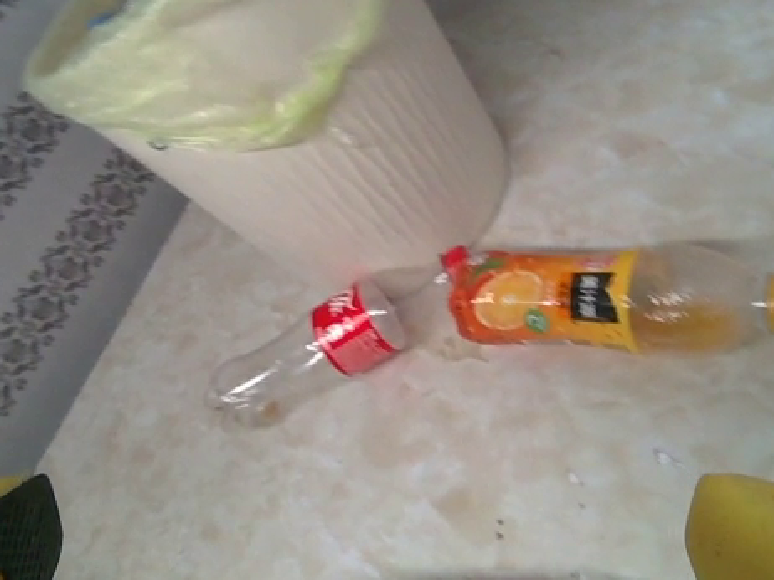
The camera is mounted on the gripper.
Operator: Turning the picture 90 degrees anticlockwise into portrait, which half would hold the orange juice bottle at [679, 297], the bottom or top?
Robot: Top
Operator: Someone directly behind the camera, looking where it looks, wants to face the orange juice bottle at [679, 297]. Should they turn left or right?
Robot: Right
